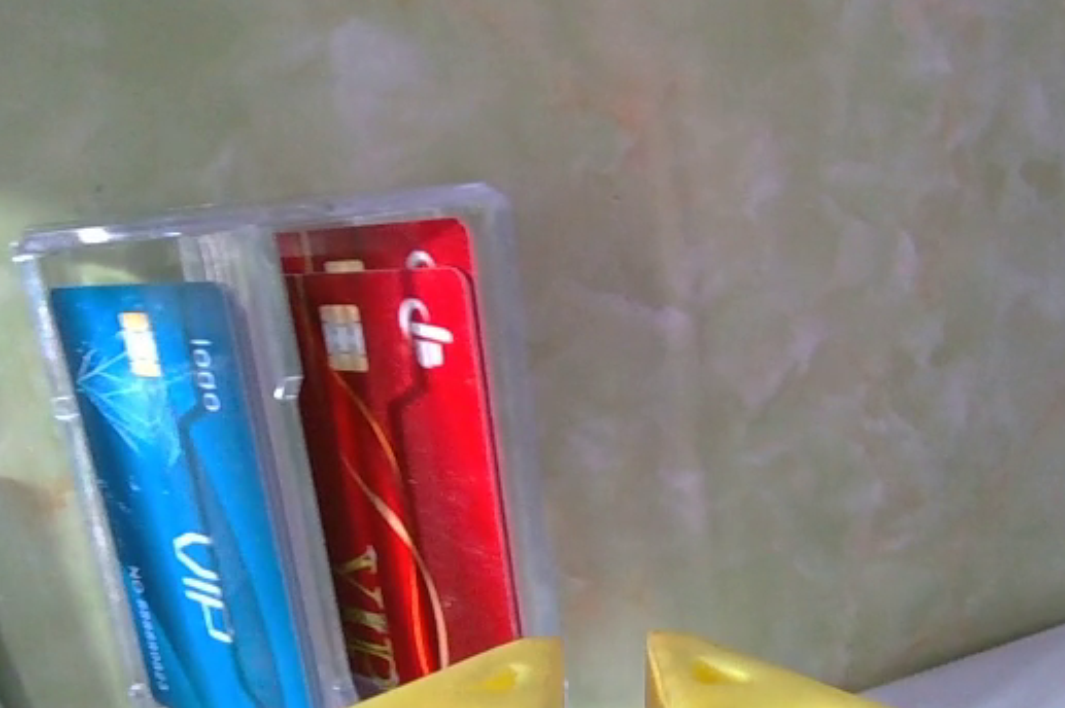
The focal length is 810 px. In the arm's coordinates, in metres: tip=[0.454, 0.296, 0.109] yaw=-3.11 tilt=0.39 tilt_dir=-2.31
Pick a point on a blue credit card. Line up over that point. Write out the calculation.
Blue credit card: at (153, 350)
Where the gripper would land: (542, 560)
Error right in the picture ~ -0.058 m
Error up in the picture ~ 0.033 m
Picture right, in the arm's axes = (cos(yaw), sin(yaw)) = (cos(-3.11), sin(-3.11)) = (-1.000, -0.032)
Picture up, in the arm's axes = (-sin(yaw), cos(yaw)) = (0.032, -1.000)
Move = error right * picture right + error up * picture up = -0.058 * (-1.000, -0.032) + 0.033 * (0.032, -1.000) = (0.059, -0.031) m
New position = tip + move = (0.454, 0.296) + (0.059, -0.031) = (0.513, 0.265) m
Distance to move = sqrt(0.059**2 + (-0.031)**2) = 0.067 m
Already lined up (within 0.02 m)? 0.067 >= 0.02, so no
